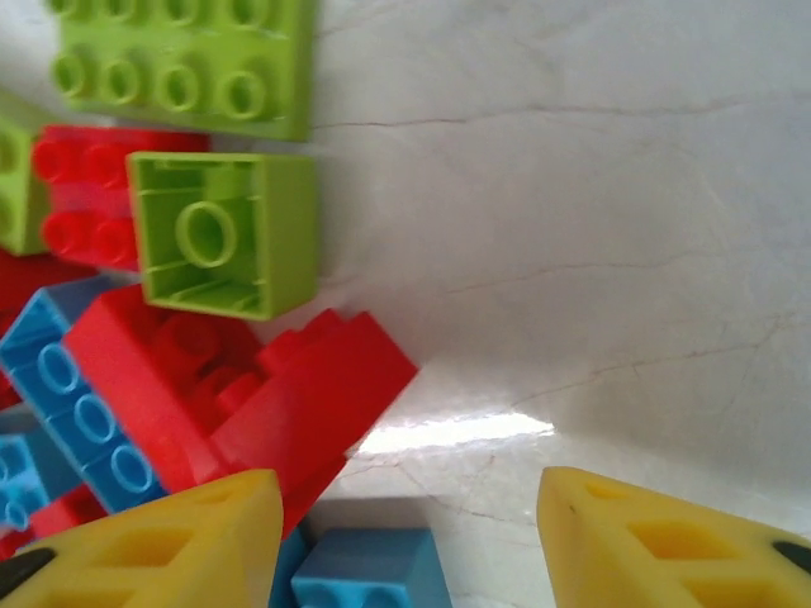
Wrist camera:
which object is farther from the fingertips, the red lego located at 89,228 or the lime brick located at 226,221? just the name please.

the red lego

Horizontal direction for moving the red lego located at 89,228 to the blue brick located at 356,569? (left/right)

right

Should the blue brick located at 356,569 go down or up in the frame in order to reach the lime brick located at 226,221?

up

